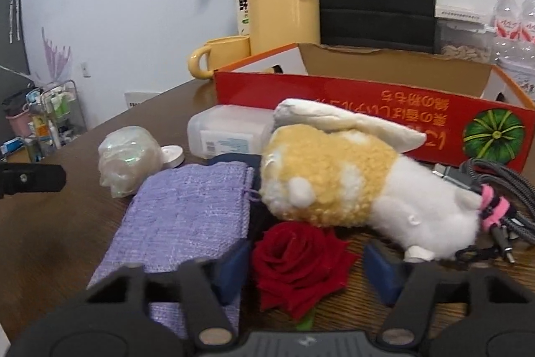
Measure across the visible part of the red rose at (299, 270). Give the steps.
Real size ~ 4.7 cm
Endpoints: (285, 313), (314, 226)
Size in pixels = sqrt((314 - 285)**2 + (313 - 226)**2) = 92 px
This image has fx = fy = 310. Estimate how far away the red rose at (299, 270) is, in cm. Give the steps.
Depth = focal length * real size / size in pixels = 310 * 4.7 / 92 = 15.8 cm
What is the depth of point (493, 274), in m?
0.078
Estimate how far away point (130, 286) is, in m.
0.073
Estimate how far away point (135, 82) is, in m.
1.144
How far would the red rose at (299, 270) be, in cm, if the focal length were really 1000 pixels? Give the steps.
Depth = focal length * real size / size in pixels = 1000 * 4.7 / 92 = 51.1 cm
